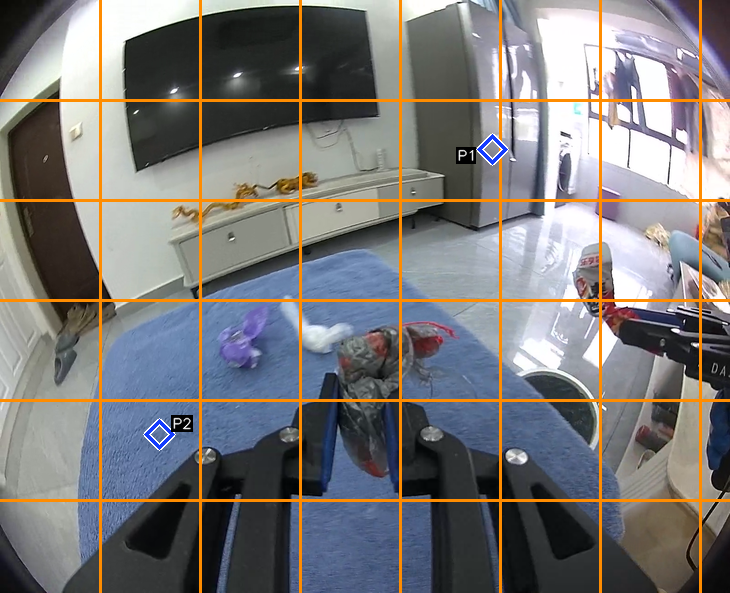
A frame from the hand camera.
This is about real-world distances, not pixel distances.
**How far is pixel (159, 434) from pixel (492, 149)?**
212.6 centimeters

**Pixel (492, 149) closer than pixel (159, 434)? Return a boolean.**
false

